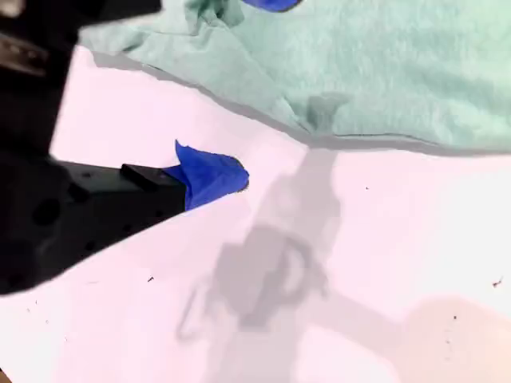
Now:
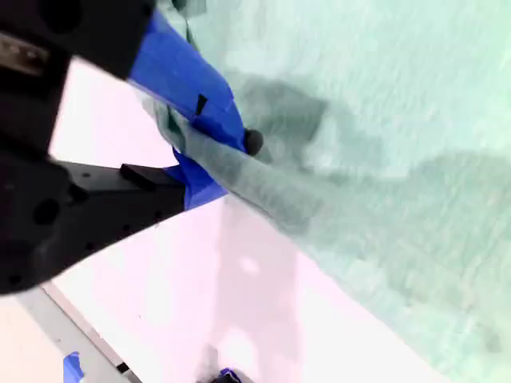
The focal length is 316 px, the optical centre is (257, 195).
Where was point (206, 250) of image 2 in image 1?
[196, 313]
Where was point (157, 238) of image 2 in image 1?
[139, 307]
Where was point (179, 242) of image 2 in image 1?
[164, 308]
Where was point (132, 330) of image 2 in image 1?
out of view
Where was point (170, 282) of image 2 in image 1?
[145, 360]
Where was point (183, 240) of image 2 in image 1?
[169, 305]
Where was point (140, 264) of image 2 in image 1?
[110, 342]
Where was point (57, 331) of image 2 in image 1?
out of view
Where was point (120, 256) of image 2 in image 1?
[87, 336]
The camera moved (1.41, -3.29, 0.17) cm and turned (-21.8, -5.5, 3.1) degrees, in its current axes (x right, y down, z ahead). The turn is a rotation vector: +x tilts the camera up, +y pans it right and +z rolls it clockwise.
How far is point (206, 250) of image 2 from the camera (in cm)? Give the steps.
Match in image 1: (196, 313)
Lens distortion: small
Without the rotation = (196, 313) rotated by (21.8, 5.5, -3.1) degrees = (233, 189)
Shift in y = 189 - 250 = -61 px
Pixels from centre = 189 - 195 = -6 px
Depth = (focal length * move down - pixels from centre * move ahead) / shift = (316 * (-3.29) - (-6) * 0.17) / (-61) = (-1039.64 - (-1.02)) / (-61) = -1038.62 / (-61) = 17.0 cm
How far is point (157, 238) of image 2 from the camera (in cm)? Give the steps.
Match in image 1: (139, 307)
Lens distortion: small
Without the rotation = (139, 307) rotated by (21.8, 5.5, -3.1) degrees = (181, 186)
Shift in y = 186 - 238 = -52 px
Pixels from centre = 186 - 195 = -9 px
Depth = (focal length * move down - pixels from centre * move ahead) / shift = (316 * (-3.29) - (-9) * 0.17) / (-52) = (-1039.64 - (-1.53)) / (-52) = -1038.11 / (-52) = 20.0 cm
